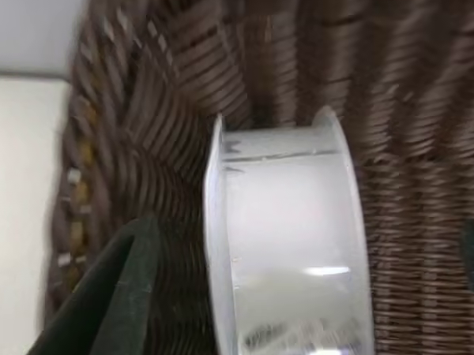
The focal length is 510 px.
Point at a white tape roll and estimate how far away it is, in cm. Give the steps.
Position in the image: (284, 280)
Edges: (210, 290), (369, 275)
Span in the image = sqrt((369 - 210)**2 + (290 - 275)**2) = 160 px
Actual span ~ 3.9 cm
Distance = focal length * actual span / span in the image = 510 * 3.9 / 160 = 12.4 cm
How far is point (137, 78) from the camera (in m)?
0.154
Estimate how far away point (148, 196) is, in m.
0.168
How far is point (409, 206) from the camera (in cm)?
23.3
